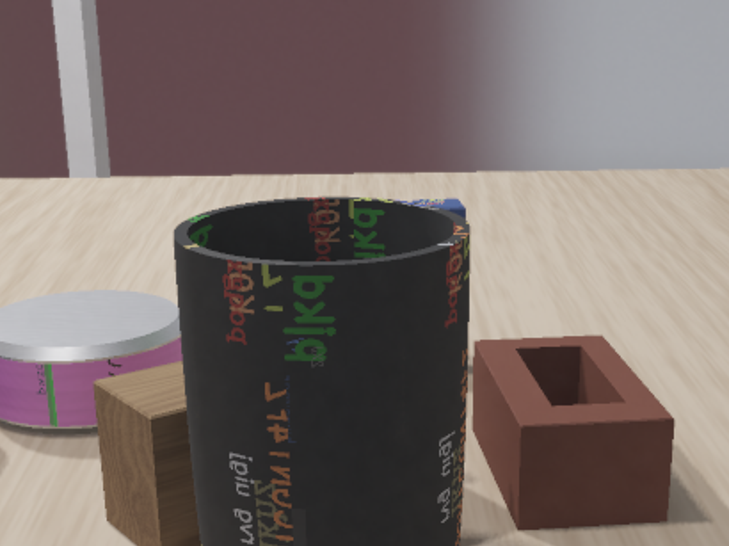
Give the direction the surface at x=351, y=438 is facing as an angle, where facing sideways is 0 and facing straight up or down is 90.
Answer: 1°
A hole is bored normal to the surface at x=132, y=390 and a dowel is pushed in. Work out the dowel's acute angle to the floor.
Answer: 89°
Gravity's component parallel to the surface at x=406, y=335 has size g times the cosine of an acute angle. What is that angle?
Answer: 0°
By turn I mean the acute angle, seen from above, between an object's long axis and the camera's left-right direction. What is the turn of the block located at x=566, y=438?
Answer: 85°
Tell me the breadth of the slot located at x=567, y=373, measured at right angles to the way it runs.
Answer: 2.5 centimeters
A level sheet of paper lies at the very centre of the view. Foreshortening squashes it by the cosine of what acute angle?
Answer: 75°
